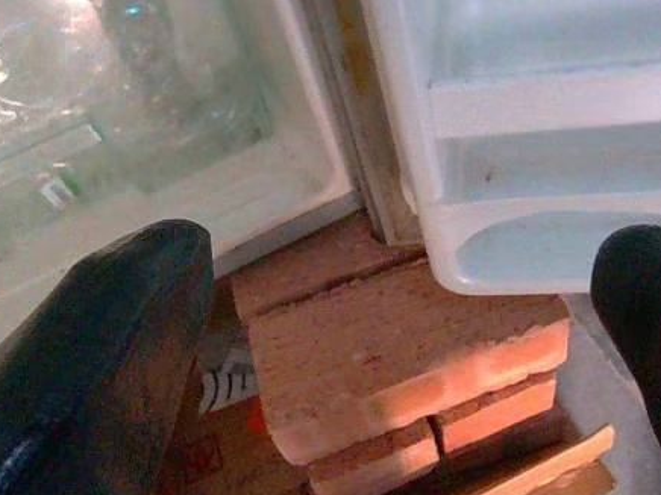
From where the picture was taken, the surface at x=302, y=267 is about 0.48m away.
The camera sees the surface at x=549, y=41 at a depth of 0.28m.
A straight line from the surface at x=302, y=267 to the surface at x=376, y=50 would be 0.28m long.
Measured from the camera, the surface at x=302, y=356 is 0.43m away.
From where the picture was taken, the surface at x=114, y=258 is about 0.08m away.
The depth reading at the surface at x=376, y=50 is 0.21m.
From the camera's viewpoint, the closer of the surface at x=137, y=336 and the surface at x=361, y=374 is the surface at x=137, y=336.
